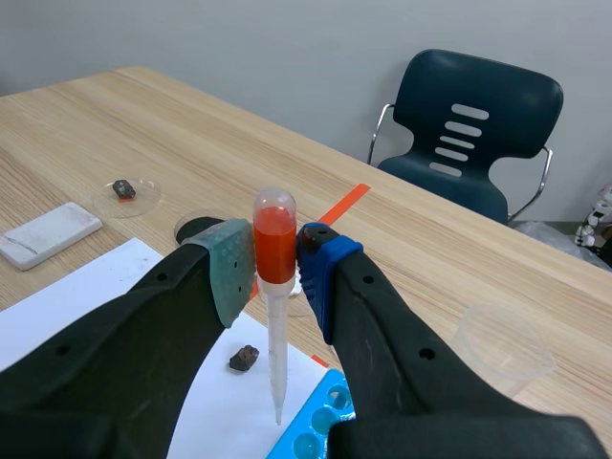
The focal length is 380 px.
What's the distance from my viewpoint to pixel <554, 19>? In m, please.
1.061
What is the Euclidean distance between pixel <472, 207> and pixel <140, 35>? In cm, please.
110.5
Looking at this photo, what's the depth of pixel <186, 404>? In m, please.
0.341
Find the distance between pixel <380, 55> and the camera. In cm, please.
113.1
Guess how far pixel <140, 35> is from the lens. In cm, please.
105.2
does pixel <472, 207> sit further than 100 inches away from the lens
no
